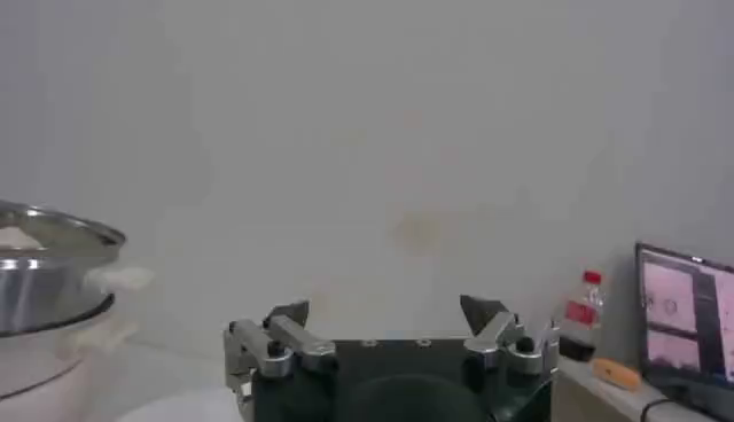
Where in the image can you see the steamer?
[46, 268]

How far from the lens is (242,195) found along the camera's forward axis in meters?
0.676

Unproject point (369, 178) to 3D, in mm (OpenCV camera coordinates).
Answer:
(0, -71, 697)

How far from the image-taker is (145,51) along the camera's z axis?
0.651m

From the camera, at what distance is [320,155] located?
0.686 m

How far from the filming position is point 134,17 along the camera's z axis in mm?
648

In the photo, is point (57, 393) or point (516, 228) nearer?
point (57, 393)

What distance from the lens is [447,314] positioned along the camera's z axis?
725 mm

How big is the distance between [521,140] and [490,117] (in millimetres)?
77

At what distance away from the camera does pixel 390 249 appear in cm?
70.8

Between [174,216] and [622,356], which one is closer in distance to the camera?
[174,216]

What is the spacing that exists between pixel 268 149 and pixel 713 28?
0.914 meters

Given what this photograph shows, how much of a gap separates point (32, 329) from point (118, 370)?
0.951 ft

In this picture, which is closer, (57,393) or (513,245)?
(57,393)

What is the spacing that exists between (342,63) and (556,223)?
1.698 ft

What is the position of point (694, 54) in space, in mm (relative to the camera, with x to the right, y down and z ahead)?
(657, -327, 748)

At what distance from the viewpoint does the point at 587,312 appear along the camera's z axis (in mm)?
684

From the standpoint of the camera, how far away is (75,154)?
0.650 metres
